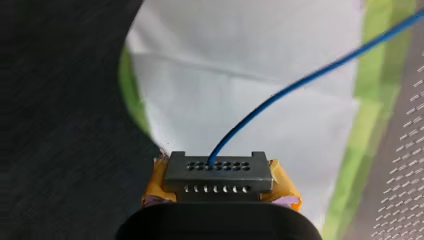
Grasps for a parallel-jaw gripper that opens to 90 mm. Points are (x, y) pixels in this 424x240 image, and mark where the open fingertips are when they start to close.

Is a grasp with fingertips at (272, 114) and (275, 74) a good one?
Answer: No

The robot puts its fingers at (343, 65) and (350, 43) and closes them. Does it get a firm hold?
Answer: No

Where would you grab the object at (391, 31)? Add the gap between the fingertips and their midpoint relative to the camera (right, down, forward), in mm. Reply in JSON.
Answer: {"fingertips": [[338, 45], [352, 66]], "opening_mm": 32, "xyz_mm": [165, -90, 378]}

